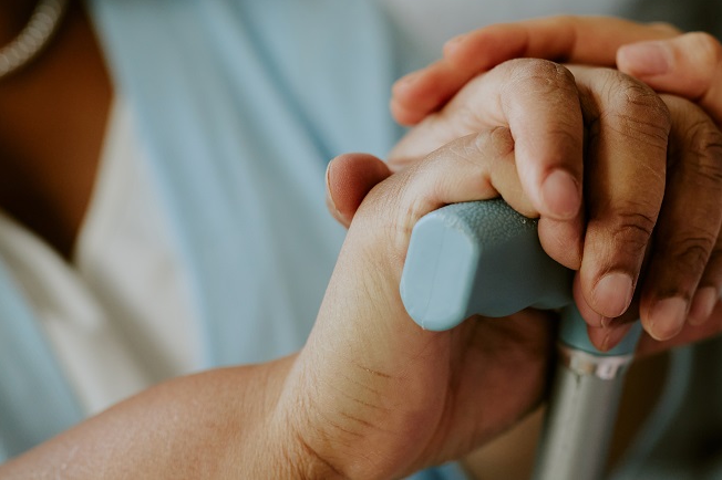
In reality, the textured cane grip is 0.038 meters wide.
Out of the textured cane grip and the metal cane shaft, closest to the camera is the textured cane grip.
Measured in 3D, the distance from the textured cane grip seen at (477, 267) to the metal cane shaft seen at (580, 416) is 0.125 meters.
